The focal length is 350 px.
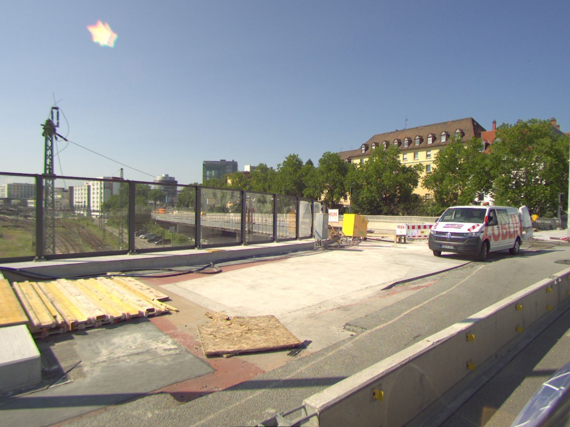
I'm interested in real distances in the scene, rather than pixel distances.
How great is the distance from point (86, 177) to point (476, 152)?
224 feet

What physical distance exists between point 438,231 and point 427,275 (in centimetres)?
441

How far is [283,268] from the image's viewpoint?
9.30 meters

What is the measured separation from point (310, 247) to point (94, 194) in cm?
849

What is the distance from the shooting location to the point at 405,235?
870 inches

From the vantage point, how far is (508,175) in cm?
5382

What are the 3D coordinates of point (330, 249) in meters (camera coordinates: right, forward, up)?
(1.79, 14.16, -1.40)

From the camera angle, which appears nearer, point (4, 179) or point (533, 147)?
point (4, 179)

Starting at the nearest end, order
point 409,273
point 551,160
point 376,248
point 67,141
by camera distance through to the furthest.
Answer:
point 409,273, point 376,248, point 67,141, point 551,160

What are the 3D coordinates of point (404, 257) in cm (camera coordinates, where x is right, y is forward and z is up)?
(433, 1300, -151)

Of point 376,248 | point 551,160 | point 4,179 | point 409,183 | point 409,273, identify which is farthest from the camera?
point 409,183

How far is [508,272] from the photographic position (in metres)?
9.47

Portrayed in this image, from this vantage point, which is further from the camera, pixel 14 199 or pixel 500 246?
pixel 500 246

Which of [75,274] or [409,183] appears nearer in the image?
[75,274]

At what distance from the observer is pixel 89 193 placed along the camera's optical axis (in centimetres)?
821

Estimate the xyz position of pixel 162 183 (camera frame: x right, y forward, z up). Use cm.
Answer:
(-334, 949, 78)

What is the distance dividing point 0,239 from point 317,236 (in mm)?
10235

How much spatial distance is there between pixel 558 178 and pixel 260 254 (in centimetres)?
5857

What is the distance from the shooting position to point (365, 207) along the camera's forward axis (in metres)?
77.6

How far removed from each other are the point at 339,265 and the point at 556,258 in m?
8.12

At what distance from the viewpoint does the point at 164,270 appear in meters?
8.28

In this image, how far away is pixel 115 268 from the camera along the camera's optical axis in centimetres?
796

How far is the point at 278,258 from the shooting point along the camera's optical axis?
11.0 meters
